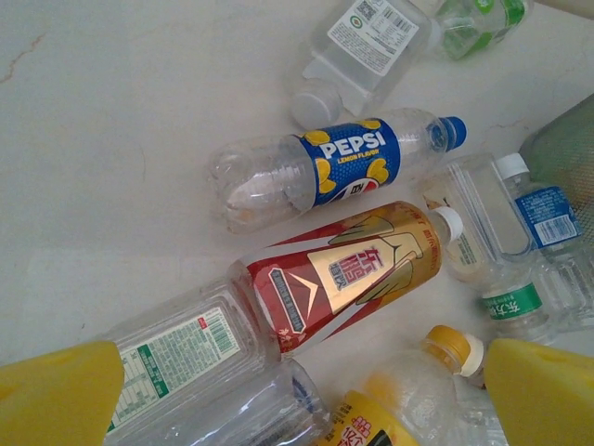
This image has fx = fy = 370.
1. Farther from the gripper's fingertips: the green-printed label at <518, 302> or the white-and-green printed label at <163, 364>?
The green-printed label.
2. In this shot, which object is closer to the gripper's fingertips, the blue Pepsi label at <355, 157> or the white cap at <316, 106>?
The blue Pepsi label.
